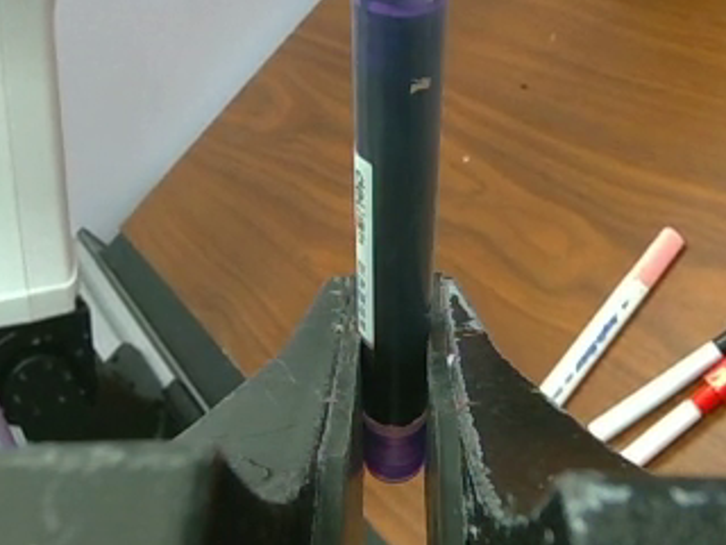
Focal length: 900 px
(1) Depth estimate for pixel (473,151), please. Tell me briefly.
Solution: Somewhere near 561 mm.
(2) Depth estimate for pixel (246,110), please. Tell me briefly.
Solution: Somewhere near 775 mm.
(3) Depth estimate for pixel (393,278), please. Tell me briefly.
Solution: Somewhere near 110 mm.
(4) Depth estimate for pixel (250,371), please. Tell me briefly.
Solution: Somewhere near 580 mm.
